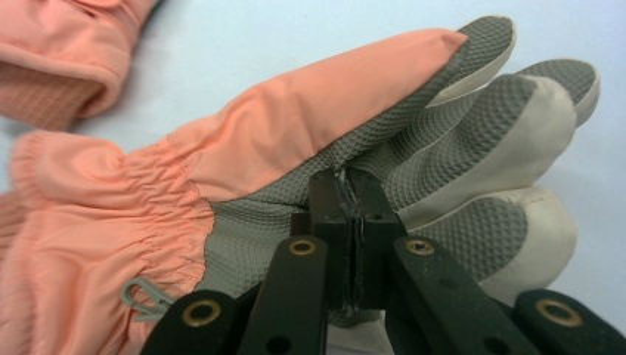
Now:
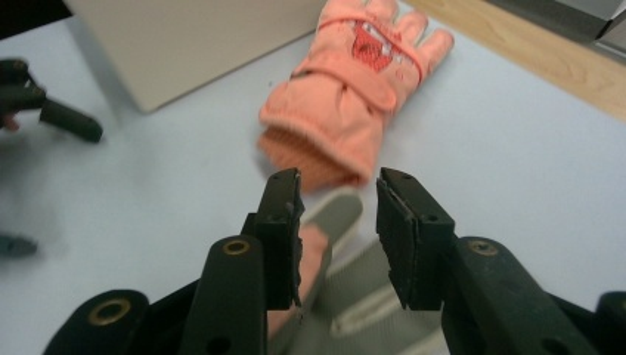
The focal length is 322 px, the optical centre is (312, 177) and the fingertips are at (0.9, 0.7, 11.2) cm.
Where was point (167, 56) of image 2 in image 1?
out of view
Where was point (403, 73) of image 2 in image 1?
out of view
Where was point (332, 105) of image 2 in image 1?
[23, 15]
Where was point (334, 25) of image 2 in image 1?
out of view
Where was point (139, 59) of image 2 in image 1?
out of view
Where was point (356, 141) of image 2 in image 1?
[75, 46]
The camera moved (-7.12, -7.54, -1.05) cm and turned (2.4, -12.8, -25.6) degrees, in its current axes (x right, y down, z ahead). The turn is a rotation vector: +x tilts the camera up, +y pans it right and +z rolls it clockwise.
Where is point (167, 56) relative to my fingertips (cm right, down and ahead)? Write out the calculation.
In image 1: out of view, so can't triangulate
Depth by eye ≈ 24.4 cm
Right of the camera = (x - centre x) × depth / focal length = (167 - 312) × 24.4 / 322 = -11.0 cm
Down from the camera = (y - centre y) × depth / focal length = (56 - 177) × 24.4 / 322 = -9.2 cm
From the fingertips = (right, down, depth) - fingertips = (-11.0, -9.2, 24.4) - (0.9, 0.7, 11.2) = (-11.9, -9.9, 13.2) cm
Between the fingers? no
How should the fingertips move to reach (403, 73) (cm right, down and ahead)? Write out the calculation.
In image 1: out of view, so can't triangulate
Depth by eye ≈ 22.8 cm
Right of the camera = (x - centre x) × depth / focal length = (403 - 312) × 22.8 / 322 = 6.4 cm
Down from the camera = (y - centre y) × depth / focal length = (73 - 177) × 22.8 / 322 = -7.4 cm
From the fingertips = (right, down, depth) - fingertips = (6.4, -7.4, 22.8) - (0.9, 0.7, 11.2) = (5.5, -8.1, 11.6) cm
Between the fingers? no
